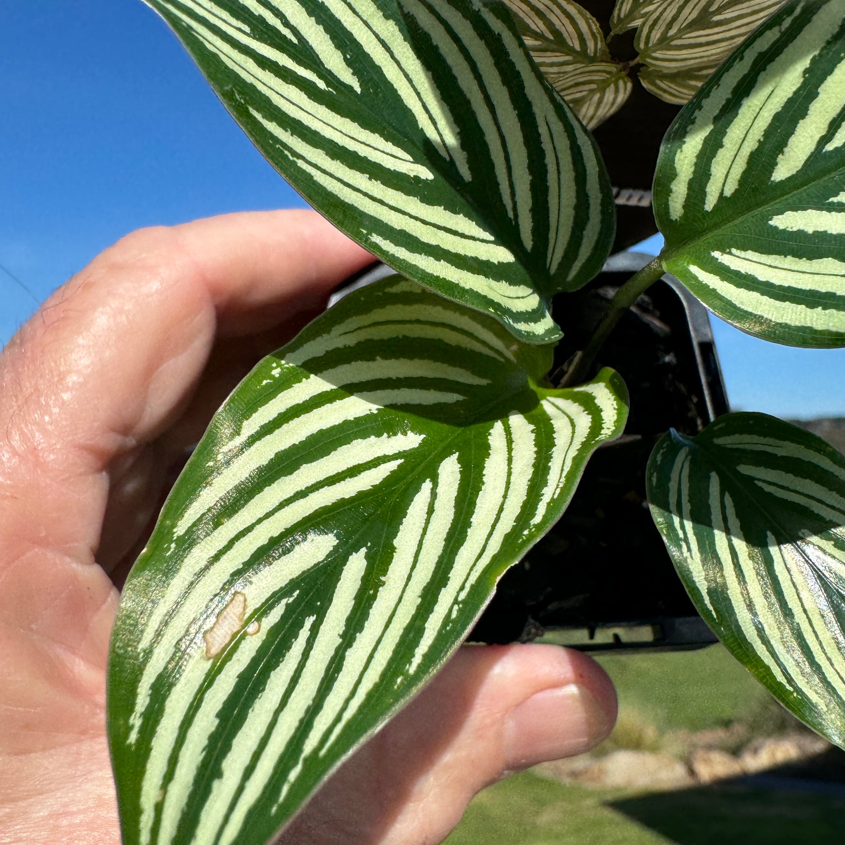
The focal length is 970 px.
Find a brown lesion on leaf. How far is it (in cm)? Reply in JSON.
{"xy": [225, 625], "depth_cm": 13.4}
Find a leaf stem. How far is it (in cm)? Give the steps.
Position in the image: (612, 319)
Opposite edges: (562, 387), (659, 255)
Apparent span = sqrt((659 - 562)^2 + (387 - 255)^2) = 164 px
Real span: about 2.8 cm
Distance = focal length * real span / apparent span = 970 * 2.8 / 164 = 16.6 cm
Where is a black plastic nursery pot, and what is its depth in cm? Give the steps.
Position in the image: (610, 503)
Opposite edges: (586, 648), (650, 256)
Apparent span = sqrt((650 - 586)^2 + (648 - 256)^2) = 397 px
Real span: about 8.6 cm
Distance = focal length * real span / apparent span = 970 * 8.6 / 397 = 21.0 cm
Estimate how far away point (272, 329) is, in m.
0.223
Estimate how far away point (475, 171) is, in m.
0.148
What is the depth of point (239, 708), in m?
0.130
